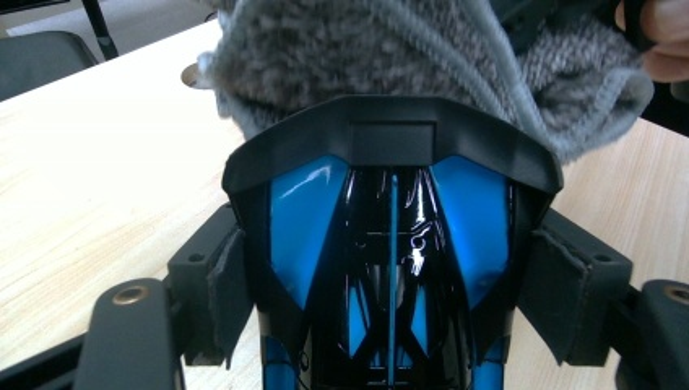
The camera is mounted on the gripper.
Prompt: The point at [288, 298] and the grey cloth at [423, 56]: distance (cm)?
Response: 7.1

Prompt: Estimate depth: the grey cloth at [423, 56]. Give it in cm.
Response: 9.6

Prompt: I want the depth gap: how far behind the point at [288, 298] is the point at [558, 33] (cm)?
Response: 3.6

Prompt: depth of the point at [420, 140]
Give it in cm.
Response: 6.5

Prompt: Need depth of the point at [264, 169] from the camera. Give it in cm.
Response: 6.8

